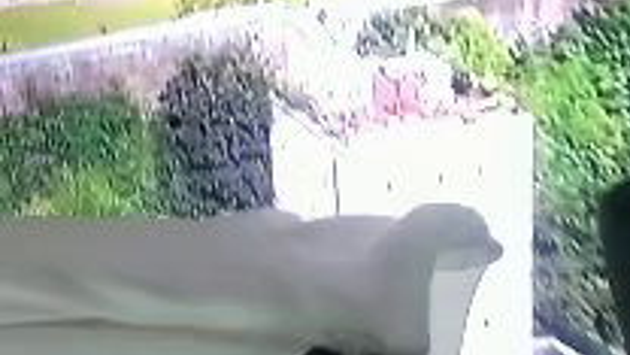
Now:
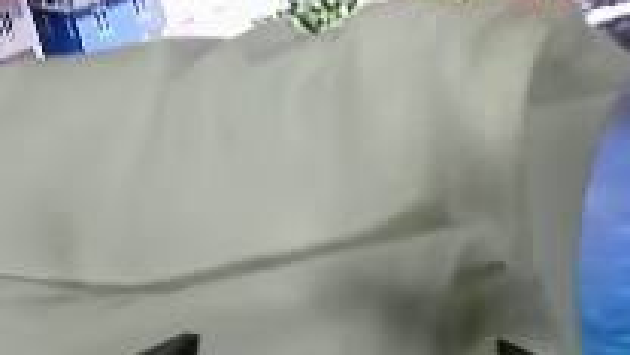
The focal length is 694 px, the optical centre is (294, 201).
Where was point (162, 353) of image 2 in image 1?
on the gripper
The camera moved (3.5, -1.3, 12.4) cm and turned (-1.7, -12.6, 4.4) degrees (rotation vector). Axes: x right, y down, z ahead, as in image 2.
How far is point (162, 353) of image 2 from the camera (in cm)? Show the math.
Match in image 1: it moves with the camera, so can't triangulate
Depth ≈ 14.8 cm
